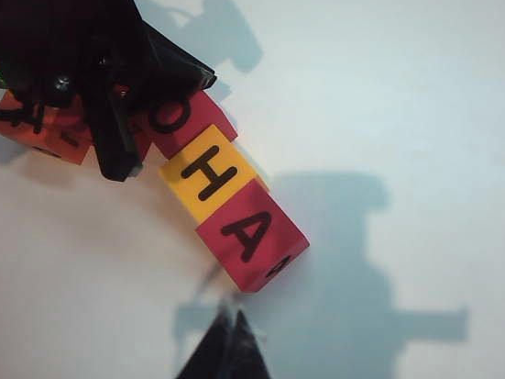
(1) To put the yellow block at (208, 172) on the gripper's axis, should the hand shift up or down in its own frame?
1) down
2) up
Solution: 1) down
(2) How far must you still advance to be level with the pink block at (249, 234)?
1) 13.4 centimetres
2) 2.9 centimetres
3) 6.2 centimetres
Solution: 1) 13.4 centimetres
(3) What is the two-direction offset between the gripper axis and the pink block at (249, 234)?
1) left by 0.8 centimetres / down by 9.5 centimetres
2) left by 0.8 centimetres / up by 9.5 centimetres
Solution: 1) left by 0.8 centimetres / down by 9.5 centimetres
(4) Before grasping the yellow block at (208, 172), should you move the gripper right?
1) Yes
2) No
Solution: 2) No
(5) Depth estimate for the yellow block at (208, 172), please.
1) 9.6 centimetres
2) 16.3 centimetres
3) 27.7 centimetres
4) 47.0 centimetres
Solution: 3) 27.7 centimetres
